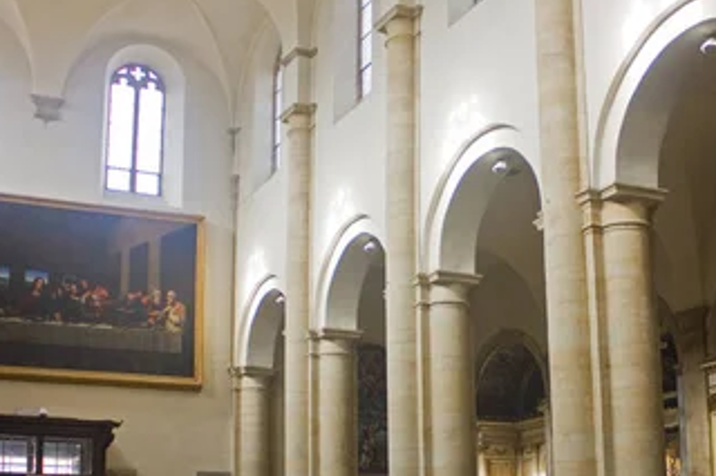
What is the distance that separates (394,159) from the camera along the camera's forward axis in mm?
18874

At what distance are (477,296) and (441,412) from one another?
11864mm

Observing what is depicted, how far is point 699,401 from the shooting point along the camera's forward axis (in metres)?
22.0

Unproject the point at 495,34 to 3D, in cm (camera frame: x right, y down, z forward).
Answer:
(194, -285, 1693)

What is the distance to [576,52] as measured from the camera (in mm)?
14809

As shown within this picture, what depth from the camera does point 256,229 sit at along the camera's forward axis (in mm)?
26563

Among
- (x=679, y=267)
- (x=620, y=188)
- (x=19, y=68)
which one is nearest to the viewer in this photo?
(x=620, y=188)

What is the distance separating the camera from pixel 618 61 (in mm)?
14010

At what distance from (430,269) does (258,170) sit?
10122mm

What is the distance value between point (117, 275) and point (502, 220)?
8.43m

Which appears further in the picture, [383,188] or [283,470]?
[283,470]

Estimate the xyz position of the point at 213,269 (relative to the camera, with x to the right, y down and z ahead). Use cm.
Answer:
(-328, 72, 2753)

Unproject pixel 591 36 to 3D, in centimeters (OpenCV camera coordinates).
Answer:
(285, -245, 1462)

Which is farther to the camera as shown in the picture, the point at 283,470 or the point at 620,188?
the point at 283,470

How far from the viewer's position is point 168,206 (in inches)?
1088

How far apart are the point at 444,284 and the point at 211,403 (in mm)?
10359

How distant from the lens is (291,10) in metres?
24.1

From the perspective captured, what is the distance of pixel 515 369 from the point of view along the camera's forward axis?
29331mm

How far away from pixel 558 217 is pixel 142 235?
14376 mm

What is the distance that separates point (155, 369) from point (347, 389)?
6.36 m

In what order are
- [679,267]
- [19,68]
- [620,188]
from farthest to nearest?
[19,68]
[679,267]
[620,188]

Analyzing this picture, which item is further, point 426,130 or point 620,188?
point 426,130

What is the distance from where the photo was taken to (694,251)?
2213cm
